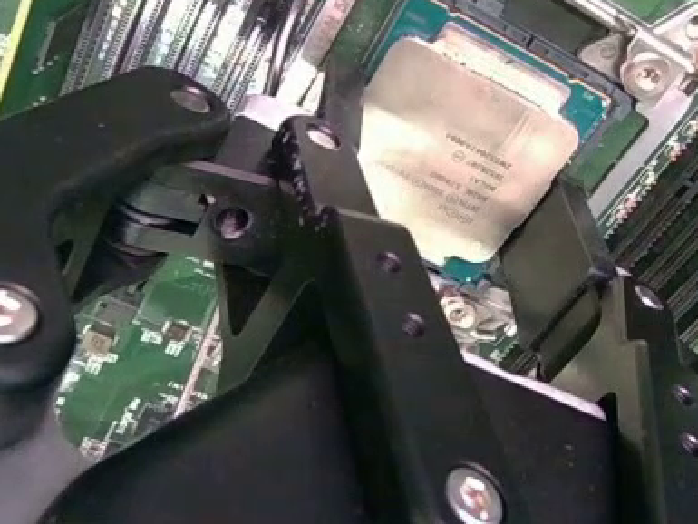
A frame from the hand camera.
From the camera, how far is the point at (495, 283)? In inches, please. 7 inches.
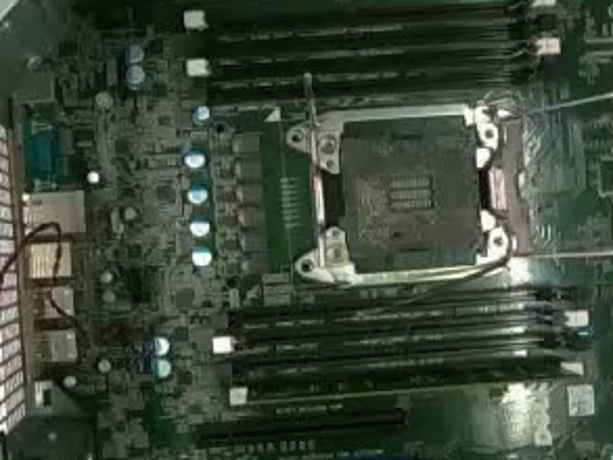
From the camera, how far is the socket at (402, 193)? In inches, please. 14 inches.
